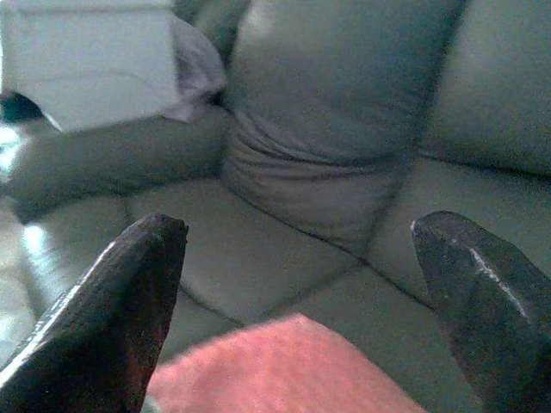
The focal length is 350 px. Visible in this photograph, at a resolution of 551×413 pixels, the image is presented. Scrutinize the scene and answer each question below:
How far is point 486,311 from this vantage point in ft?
0.222

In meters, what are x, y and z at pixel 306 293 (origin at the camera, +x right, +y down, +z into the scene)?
(0.051, 0.162, 0.611)

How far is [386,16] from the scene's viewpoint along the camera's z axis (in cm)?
61.3

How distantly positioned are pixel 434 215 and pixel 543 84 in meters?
0.527

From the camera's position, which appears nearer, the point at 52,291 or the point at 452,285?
the point at 452,285

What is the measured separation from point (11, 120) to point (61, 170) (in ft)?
0.932

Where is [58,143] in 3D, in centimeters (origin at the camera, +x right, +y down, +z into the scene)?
(-54.5, -14.8, 85.7)

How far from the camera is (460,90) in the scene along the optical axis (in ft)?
1.853

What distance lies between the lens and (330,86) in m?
0.690

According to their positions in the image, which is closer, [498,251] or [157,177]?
[498,251]

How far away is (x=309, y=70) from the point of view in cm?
71.5

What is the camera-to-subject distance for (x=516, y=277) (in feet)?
0.211

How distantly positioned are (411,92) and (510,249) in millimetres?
622

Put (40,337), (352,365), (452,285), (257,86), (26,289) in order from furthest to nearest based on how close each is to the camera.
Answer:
(257,86) → (26,289) → (352,365) → (452,285) → (40,337)

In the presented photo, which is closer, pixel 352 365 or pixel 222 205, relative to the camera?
pixel 352 365

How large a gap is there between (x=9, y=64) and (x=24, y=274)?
49.2 cm

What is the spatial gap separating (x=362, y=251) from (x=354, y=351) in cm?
34.1

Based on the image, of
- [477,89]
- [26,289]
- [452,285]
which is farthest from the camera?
[26,289]

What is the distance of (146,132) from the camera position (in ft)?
3.036

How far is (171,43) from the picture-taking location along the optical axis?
0.947 metres

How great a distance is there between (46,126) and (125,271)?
3.426 ft

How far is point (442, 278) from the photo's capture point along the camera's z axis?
85mm

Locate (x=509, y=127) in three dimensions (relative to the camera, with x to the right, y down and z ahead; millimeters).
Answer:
(349, -112, 518)
